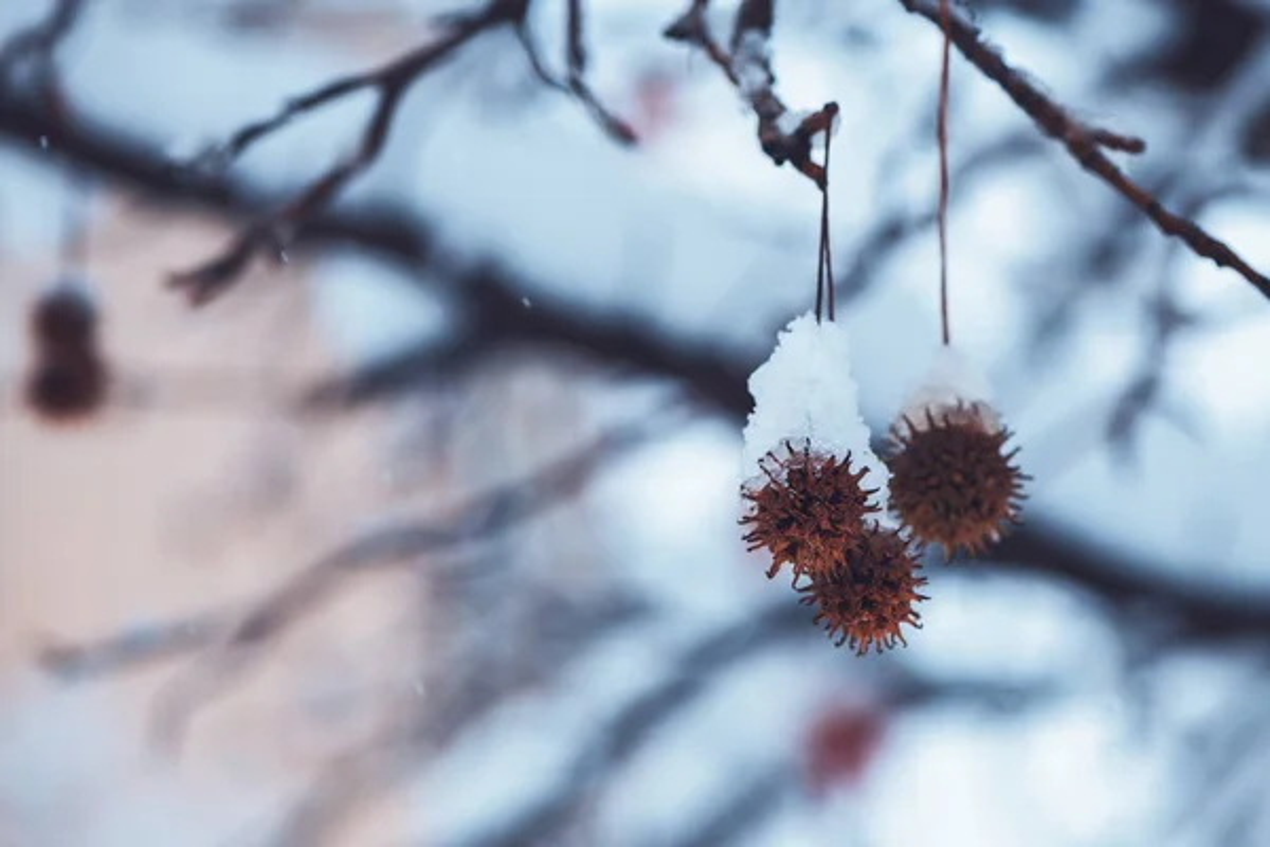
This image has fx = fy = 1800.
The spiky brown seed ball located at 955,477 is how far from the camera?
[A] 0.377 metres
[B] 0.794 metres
A
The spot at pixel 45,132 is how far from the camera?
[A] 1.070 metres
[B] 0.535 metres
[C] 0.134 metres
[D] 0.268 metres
B
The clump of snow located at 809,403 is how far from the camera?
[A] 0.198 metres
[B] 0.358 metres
B
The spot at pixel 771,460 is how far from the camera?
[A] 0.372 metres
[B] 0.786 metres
A
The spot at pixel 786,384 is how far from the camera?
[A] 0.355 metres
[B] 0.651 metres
A
